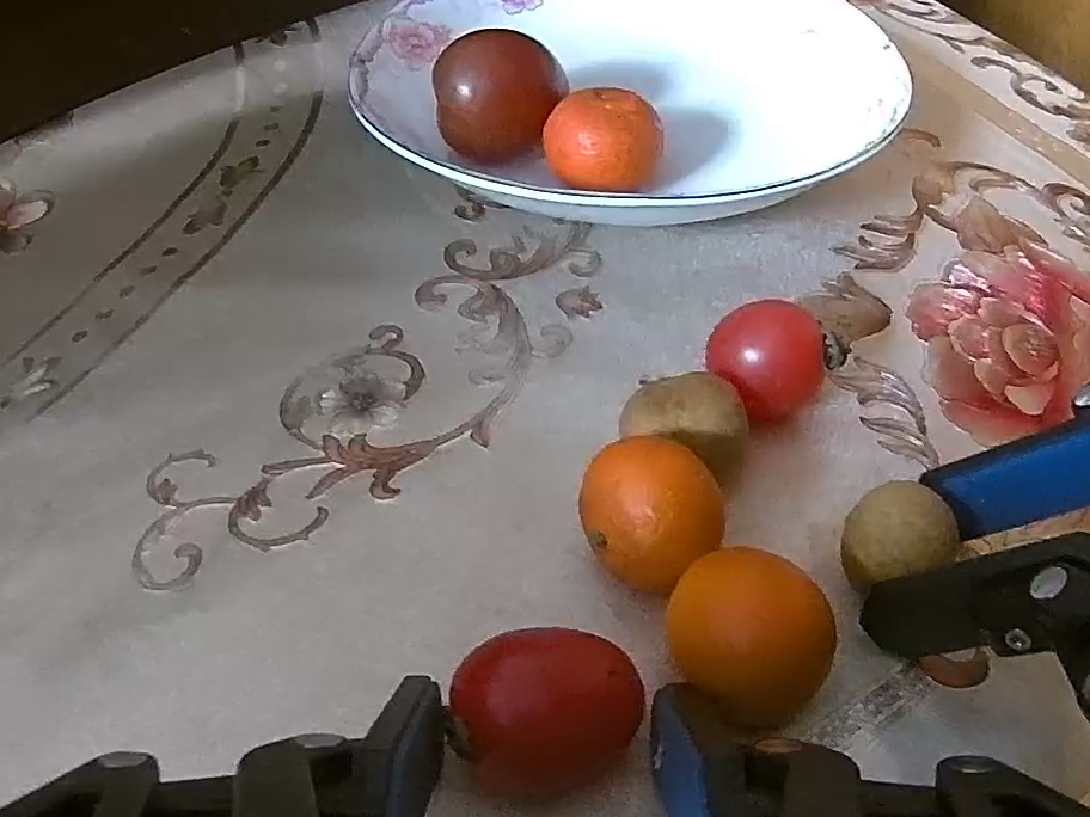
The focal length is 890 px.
> For a 3 inches opening, is the oval red tomato narrow enough?
yes
